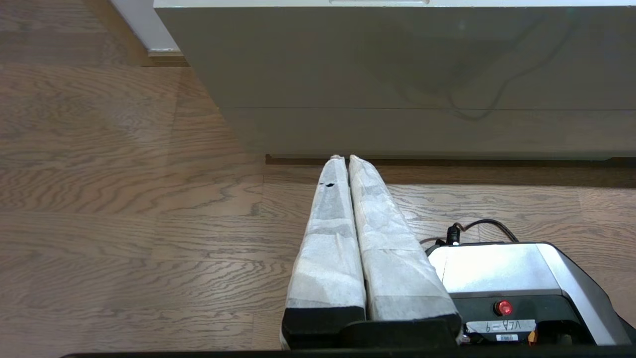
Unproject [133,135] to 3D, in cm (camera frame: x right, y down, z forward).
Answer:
(-60.9, -15.9, 104.5)

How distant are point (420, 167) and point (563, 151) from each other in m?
0.370

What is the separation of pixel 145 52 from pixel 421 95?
0.961 m

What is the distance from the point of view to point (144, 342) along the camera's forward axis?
884 mm

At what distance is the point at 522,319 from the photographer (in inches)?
25.11

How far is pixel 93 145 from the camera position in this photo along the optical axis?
1.039 metres

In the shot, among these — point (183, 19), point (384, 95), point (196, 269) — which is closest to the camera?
point (183, 19)

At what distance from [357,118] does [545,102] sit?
36.2 centimetres

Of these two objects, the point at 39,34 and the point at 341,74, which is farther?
the point at 39,34

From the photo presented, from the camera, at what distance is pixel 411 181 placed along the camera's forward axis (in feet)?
3.216

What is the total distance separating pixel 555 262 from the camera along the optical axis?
25.95 inches

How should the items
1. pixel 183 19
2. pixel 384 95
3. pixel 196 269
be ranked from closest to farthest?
pixel 183 19
pixel 384 95
pixel 196 269

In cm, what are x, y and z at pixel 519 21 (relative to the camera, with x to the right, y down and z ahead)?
(27.3, -22.4, 44.0)

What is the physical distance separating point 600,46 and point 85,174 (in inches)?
50.70

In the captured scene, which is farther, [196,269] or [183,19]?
[196,269]

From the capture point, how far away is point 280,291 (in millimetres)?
883

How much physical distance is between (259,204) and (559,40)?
2.568 ft

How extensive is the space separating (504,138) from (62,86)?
1396 millimetres

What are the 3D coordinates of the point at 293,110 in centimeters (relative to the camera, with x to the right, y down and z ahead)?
(-5.5, -15.2, 66.7)

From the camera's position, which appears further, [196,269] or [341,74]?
[196,269]

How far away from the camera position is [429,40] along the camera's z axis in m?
0.477

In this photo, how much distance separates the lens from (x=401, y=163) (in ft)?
3.262

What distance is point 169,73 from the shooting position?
43.73 inches
